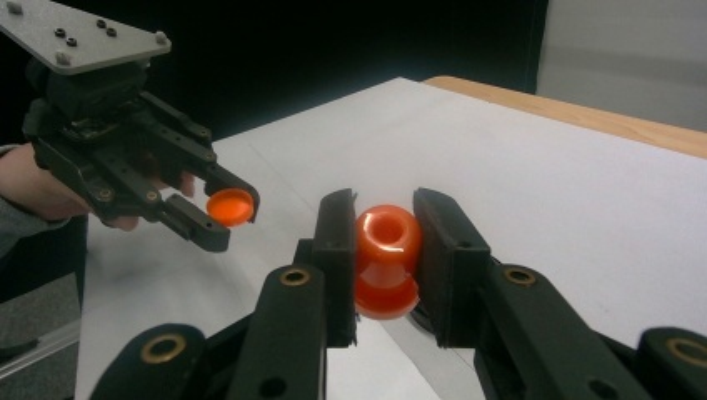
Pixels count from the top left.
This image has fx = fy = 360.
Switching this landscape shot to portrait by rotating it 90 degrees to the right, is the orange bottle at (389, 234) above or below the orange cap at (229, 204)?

below

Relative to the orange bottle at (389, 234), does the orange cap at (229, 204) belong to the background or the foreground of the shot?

the background

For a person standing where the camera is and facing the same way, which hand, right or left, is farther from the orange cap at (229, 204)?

right

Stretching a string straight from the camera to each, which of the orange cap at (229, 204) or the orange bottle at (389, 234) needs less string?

the orange bottle

